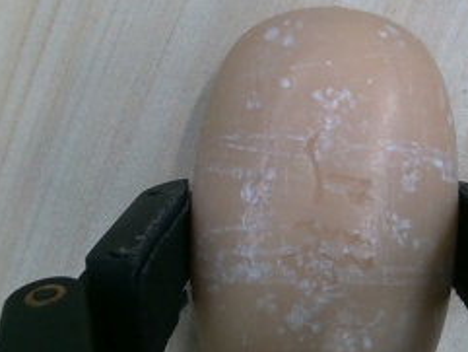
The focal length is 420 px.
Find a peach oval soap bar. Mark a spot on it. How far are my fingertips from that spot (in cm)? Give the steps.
Where the fingertips would meet: pixel (317, 207), depth ≈ 11.2 cm
Peach oval soap bar: pixel (323, 203), depth ≈ 7.2 cm
Forward = object depth - fingertip depth = 7.2 - 11.2 = -4.0 cm
Right of the fingertips ≈ -0.3 cm
Down from the fingertips ≈ -0.3 cm
Straight-line distance = √(forward² + right² + down²) = √((-4.0)² + (-0.3)² + (-0.3)²) = 4.0 cm
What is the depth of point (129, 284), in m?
0.064
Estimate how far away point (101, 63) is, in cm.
11.1
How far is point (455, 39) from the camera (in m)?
0.111
